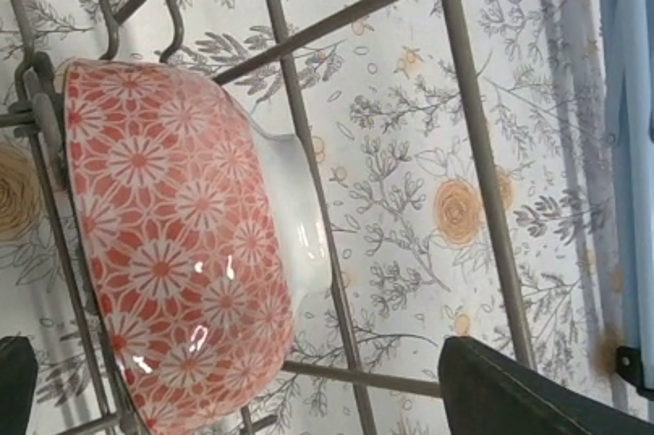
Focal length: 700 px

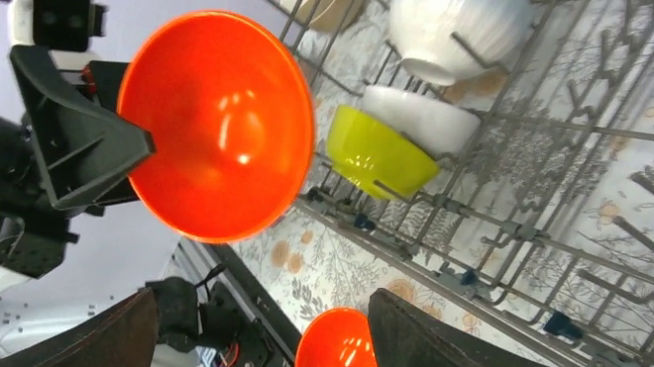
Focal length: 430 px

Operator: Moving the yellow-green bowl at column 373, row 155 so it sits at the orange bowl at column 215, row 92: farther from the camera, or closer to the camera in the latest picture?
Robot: Closer.
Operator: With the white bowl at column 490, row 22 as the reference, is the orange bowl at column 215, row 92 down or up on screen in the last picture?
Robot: Down.
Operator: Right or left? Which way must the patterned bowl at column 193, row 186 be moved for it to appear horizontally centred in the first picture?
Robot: Right.
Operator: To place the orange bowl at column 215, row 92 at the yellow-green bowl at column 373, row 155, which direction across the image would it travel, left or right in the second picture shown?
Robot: Right.
